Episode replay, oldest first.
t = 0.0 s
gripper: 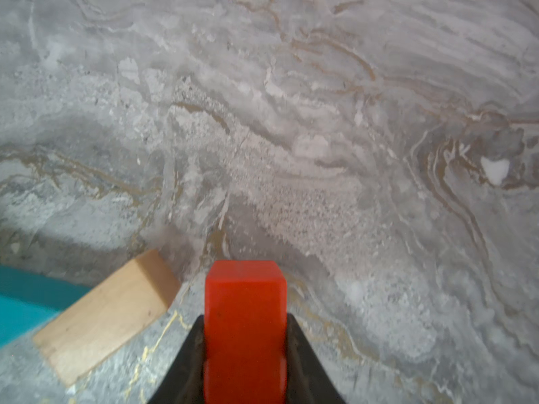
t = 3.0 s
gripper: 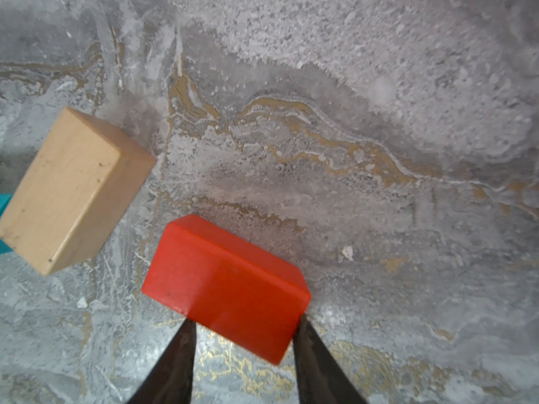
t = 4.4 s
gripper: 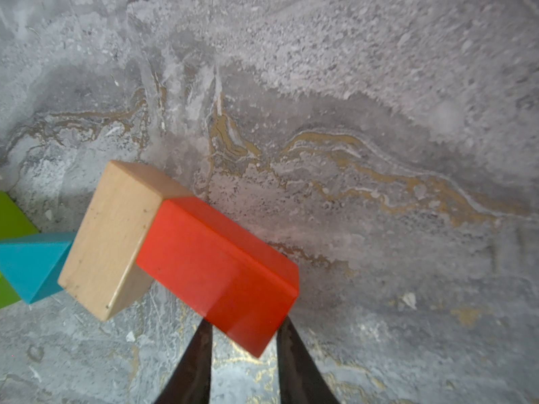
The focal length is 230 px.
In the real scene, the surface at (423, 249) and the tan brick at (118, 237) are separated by 12.8 cm, point to point.
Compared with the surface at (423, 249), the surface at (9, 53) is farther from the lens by 2.3 cm.
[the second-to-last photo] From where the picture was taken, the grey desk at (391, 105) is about 11.1 cm away.
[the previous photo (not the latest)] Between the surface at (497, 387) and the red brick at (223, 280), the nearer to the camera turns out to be the red brick at (223, 280).
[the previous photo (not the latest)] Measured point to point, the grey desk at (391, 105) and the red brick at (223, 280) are 10.5 cm apart.
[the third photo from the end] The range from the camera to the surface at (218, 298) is 7.6 cm.
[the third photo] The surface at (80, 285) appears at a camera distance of 9.1 cm.
